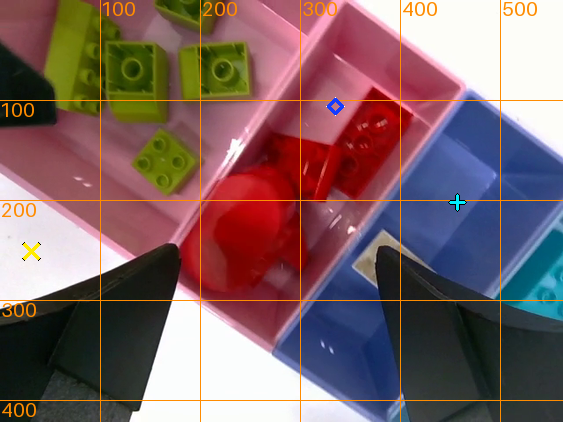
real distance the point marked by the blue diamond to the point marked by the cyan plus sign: 11 centimeters.
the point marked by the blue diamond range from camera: 23 centimeters.
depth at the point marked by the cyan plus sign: 24 centimeters.
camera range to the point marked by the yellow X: 25 centimeters.
